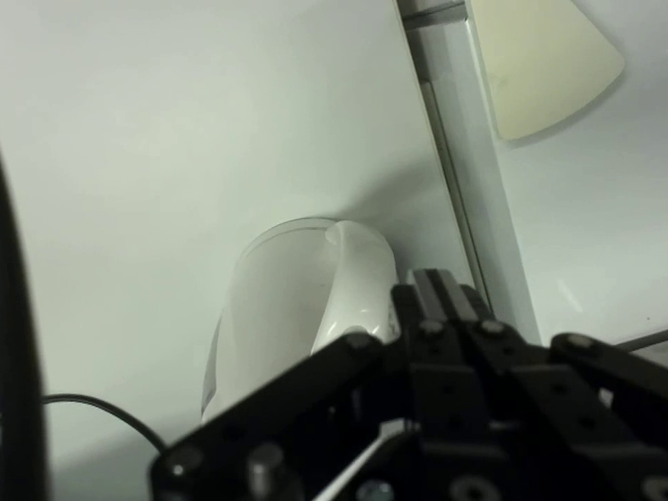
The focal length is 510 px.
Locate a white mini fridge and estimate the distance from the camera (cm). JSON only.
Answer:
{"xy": [645, 208], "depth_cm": 30.4}

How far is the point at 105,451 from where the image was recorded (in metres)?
0.556

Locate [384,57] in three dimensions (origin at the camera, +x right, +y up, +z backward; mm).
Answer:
(40, 153, -405)

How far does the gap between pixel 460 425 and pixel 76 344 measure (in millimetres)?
504

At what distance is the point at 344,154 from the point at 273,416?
0.357 m

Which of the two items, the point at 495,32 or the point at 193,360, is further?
the point at 193,360

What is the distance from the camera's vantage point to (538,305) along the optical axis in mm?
329

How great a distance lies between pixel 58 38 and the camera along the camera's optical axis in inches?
15.99

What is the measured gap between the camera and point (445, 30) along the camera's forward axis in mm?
317

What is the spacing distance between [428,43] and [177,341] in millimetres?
353

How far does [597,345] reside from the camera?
120 mm

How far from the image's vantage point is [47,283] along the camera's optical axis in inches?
19.01

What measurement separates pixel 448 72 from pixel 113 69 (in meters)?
0.265

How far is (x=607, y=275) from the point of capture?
1.051 ft

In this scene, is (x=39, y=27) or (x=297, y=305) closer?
(x=297, y=305)

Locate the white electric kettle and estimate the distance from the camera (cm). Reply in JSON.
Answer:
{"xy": [282, 298], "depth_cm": 33.9}

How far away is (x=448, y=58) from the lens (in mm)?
330

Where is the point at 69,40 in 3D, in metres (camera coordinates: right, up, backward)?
(-0.208, 0.166, -0.406)

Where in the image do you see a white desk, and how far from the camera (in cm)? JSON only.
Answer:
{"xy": [136, 174], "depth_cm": 44.4}

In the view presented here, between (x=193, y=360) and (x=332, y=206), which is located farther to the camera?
(x=193, y=360)
